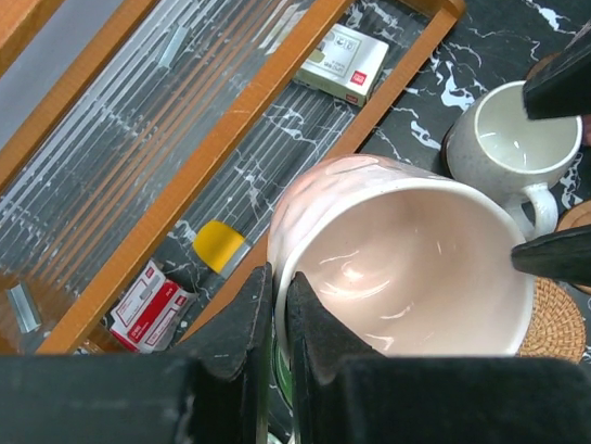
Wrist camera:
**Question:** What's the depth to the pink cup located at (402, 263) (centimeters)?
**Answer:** 19.7 cm

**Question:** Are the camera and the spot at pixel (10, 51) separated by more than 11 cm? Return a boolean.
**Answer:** true

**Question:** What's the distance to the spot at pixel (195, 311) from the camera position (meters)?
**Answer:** 0.431 m

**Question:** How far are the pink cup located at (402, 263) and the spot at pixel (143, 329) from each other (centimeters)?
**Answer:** 29.0 cm

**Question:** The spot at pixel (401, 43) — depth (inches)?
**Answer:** 17.7 in

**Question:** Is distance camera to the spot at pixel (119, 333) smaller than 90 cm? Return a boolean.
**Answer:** true

